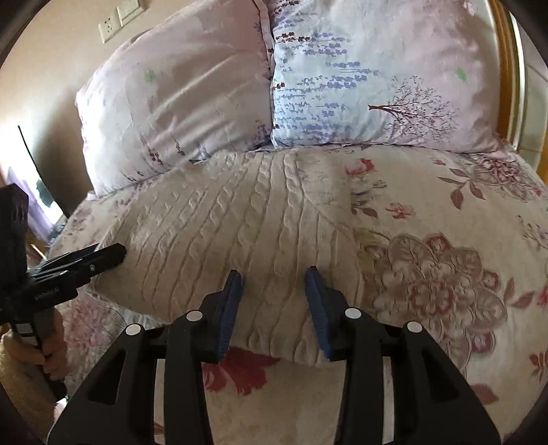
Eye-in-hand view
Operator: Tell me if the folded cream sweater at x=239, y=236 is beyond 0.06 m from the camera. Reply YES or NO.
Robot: YES
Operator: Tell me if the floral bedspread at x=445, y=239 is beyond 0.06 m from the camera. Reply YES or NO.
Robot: YES
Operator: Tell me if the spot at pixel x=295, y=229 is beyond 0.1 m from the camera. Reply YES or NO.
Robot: YES
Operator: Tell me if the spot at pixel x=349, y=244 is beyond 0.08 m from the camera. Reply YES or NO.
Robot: YES
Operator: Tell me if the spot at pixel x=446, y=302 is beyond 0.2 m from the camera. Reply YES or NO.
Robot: NO
